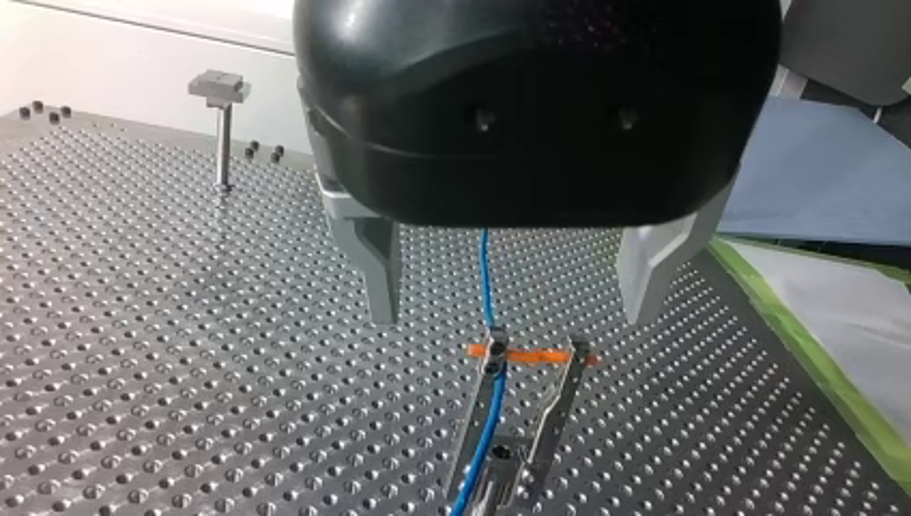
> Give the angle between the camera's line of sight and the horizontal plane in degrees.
25
